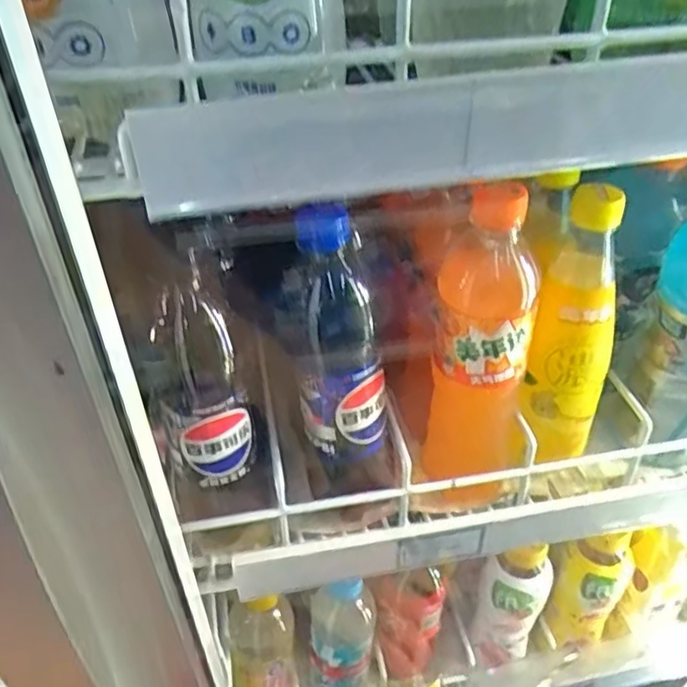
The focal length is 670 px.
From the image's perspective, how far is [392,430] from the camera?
450mm

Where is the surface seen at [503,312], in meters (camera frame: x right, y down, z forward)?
(0.095, -0.018, 0.396)

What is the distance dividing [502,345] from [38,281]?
0.303 m

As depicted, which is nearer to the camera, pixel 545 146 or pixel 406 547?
pixel 545 146

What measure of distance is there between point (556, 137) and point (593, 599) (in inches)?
19.35

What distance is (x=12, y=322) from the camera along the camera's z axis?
16.7 centimetres

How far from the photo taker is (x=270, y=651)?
0.605 meters

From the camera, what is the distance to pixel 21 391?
19.0cm

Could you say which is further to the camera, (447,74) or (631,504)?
(631,504)

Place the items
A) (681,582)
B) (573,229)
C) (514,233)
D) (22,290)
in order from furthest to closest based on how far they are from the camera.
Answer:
(681,582) > (573,229) > (514,233) > (22,290)

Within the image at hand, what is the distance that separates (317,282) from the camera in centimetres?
39.4

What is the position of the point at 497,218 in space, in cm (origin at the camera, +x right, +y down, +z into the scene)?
(9.0, -7.3, 39.1)

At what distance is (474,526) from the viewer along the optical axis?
46.2 centimetres

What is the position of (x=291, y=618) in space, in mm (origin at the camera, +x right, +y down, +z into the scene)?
(-48, 252, 608)

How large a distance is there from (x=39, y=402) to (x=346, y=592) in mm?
450

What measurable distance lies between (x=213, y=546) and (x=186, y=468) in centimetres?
7.8

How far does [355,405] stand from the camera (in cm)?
42.4

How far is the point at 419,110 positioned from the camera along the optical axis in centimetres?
29.0

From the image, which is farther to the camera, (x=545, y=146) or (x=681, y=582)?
(x=681, y=582)

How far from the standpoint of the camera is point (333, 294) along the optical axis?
39.6 cm

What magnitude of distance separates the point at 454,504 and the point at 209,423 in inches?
7.98

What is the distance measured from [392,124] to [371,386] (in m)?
0.175

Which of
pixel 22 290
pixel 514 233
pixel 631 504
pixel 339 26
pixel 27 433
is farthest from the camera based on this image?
pixel 631 504
